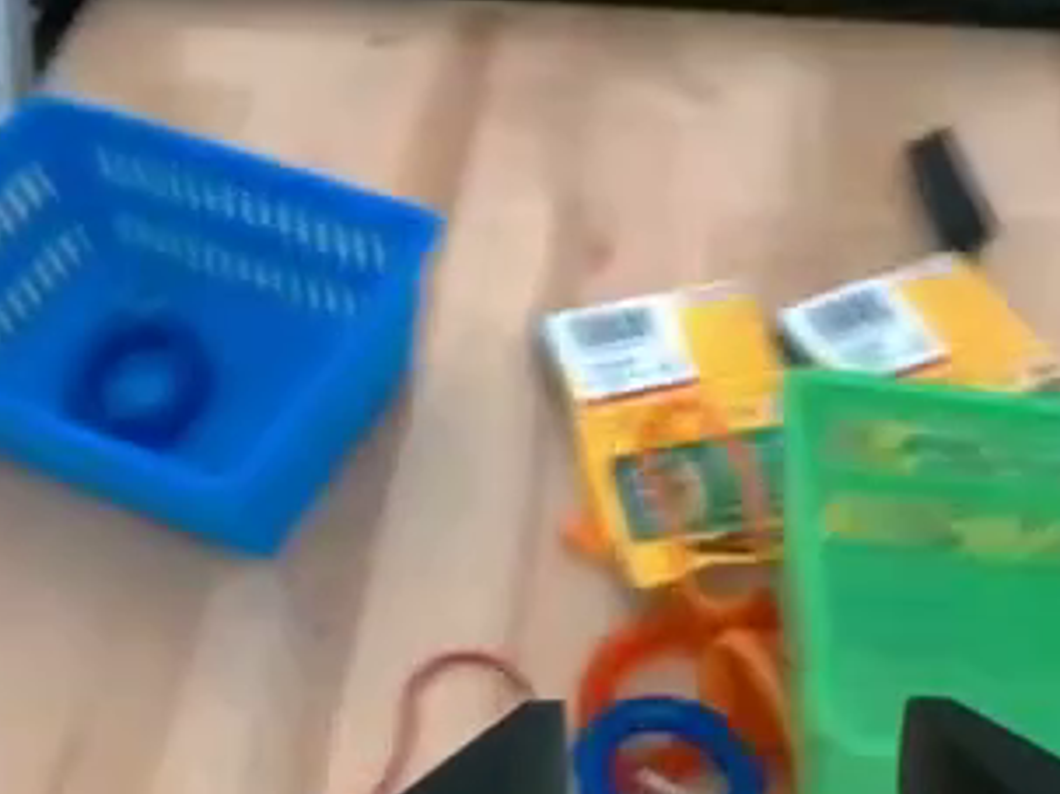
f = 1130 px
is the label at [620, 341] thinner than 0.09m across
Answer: Yes
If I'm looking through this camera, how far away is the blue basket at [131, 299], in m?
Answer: 0.393m
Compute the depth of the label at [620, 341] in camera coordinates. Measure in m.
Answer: 0.372m
